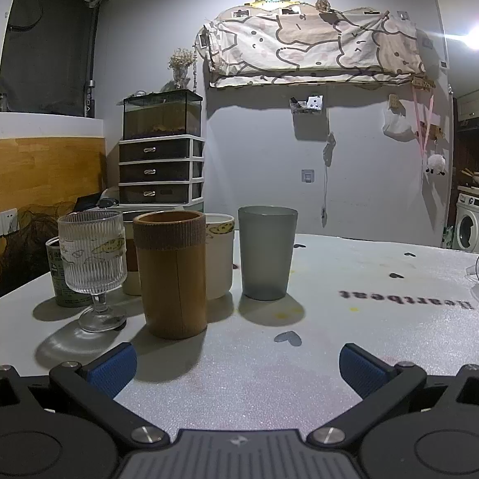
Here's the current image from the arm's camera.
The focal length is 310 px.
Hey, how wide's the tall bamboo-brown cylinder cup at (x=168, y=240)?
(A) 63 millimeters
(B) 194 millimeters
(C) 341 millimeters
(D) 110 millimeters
(A)
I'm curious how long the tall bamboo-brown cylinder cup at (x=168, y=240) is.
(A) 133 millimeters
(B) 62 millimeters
(A)
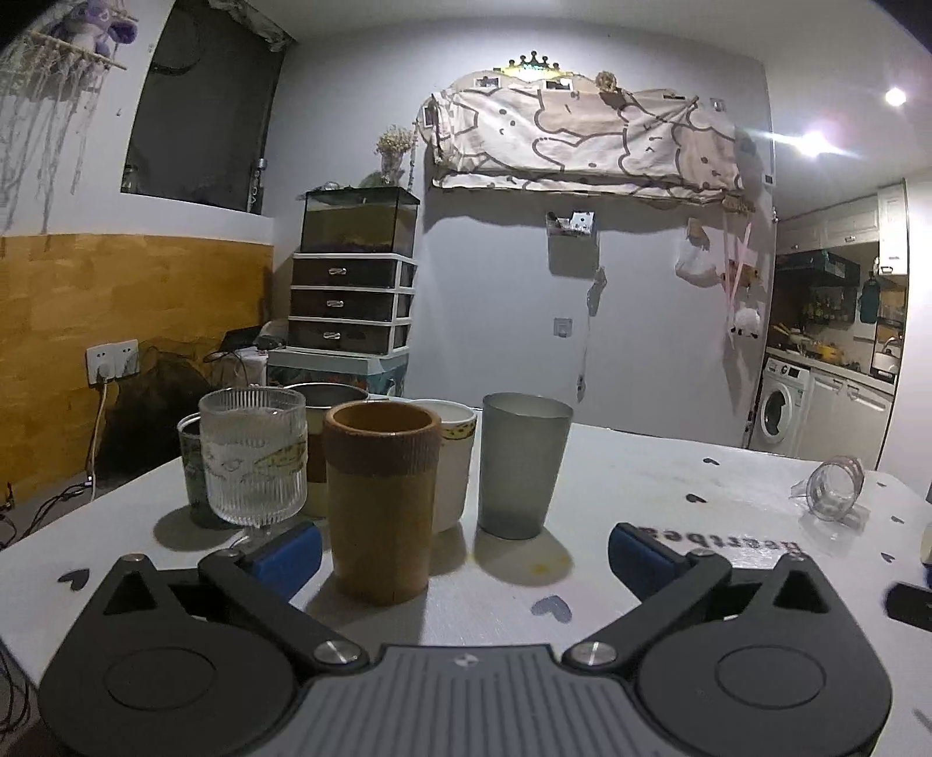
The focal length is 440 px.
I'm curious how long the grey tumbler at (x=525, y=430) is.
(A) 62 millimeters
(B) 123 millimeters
(B)
